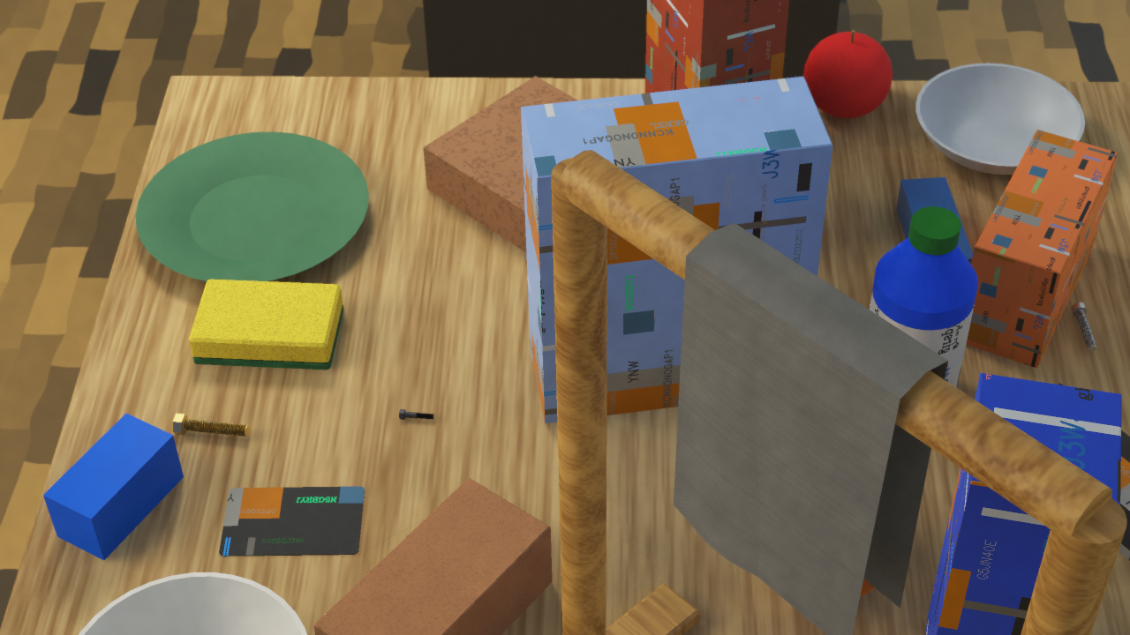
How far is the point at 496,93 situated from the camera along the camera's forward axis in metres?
1.423

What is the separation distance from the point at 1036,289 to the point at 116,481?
0.594 m

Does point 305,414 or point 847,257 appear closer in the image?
point 305,414

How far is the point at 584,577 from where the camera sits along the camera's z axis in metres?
0.932

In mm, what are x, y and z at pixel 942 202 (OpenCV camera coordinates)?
(271, -83, 1277)

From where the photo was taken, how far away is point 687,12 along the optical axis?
49.42 inches

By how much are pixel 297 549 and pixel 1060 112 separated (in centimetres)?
67.6

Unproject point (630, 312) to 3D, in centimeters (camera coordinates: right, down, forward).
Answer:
(4.1, -0.3, 110.9)

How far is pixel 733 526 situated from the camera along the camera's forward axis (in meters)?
0.769

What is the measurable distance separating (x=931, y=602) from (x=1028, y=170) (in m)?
0.335

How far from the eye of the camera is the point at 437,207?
1.324 m

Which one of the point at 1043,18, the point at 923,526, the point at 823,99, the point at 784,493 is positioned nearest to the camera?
the point at 784,493

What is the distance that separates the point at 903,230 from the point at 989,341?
130mm

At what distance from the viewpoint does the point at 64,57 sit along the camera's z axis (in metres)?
2.915

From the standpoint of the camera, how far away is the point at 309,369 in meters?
1.206

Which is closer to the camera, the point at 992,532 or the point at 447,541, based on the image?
the point at 992,532

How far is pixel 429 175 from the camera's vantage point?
1.325m
